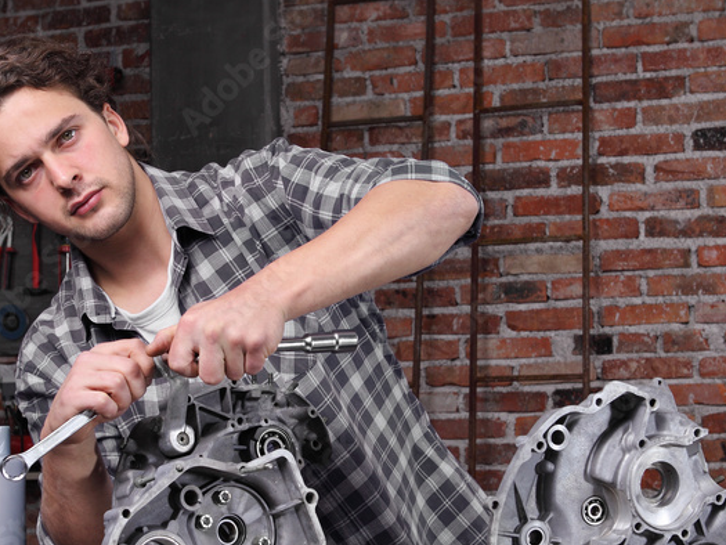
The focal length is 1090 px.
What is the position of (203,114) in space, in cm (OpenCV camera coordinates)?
(-58, -58, 400)

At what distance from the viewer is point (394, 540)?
6.13ft

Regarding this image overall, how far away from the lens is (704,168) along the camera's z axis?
3.75 m

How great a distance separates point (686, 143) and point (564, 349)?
81cm

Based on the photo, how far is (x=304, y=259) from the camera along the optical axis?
5.18ft

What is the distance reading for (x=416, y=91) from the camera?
4.01 m

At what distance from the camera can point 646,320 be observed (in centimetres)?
375

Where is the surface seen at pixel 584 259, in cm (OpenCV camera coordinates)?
(76, -4, 375)

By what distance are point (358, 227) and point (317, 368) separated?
385mm

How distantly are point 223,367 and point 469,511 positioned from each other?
90 centimetres

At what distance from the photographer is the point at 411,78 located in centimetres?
403

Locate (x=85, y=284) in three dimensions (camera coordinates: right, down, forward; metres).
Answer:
(-0.52, 0.02, 2.02)

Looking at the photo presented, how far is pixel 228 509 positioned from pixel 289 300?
0.99ft

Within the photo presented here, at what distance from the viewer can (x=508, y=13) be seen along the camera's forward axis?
3.96 metres

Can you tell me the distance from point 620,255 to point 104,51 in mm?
2149

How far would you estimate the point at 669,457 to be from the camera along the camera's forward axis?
4.72 feet

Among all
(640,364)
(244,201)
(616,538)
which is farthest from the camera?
(640,364)

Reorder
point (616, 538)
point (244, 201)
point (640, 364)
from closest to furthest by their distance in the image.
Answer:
1. point (616, 538)
2. point (244, 201)
3. point (640, 364)

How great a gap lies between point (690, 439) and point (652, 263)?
239 centimetres

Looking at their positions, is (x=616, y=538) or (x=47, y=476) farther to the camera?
(x=47, y=476)

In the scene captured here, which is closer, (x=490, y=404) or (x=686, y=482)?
(x=686, y=482)

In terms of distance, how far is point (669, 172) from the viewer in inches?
149

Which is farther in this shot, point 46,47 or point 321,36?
point 321,36
